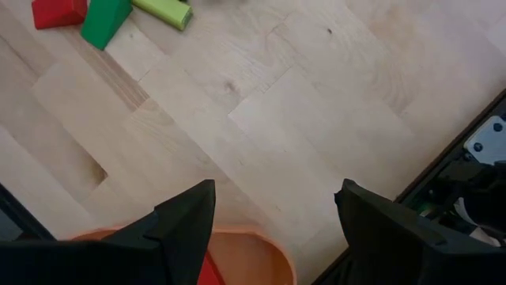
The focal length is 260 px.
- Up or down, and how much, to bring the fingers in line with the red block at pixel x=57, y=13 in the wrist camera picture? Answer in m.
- up 0.091 meters
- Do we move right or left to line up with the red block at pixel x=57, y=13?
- left
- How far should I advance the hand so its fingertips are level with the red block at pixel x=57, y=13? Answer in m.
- 0.204 meters
